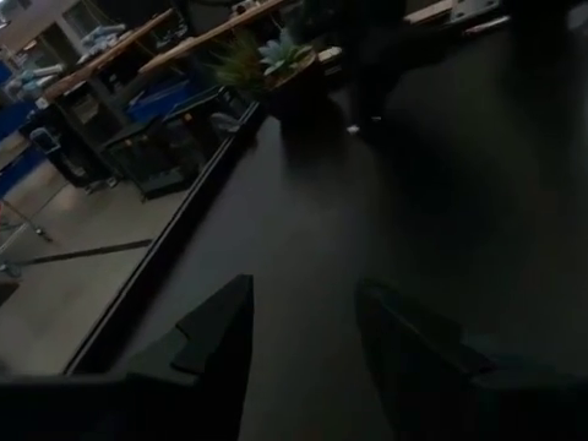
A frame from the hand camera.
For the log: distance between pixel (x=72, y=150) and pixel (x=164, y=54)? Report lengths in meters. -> Measured point to point, pixel (x=72, y=150) and pixel (x=164, y=54) are 1.304 m apart.
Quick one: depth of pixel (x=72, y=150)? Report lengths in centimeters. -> Measured from the camera, pixel (x=72, y=150) is 343.5 cm away.
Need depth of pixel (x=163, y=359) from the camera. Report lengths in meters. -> The estimated depth of pixel (x=163, y=359) from the camera is 0.060 m.
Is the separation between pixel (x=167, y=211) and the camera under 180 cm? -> no
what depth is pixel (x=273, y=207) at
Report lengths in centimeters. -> The z-distance from the camera to pixel (x=273, y=207) is 39.3 cm.
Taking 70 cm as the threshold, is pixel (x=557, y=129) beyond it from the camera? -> no
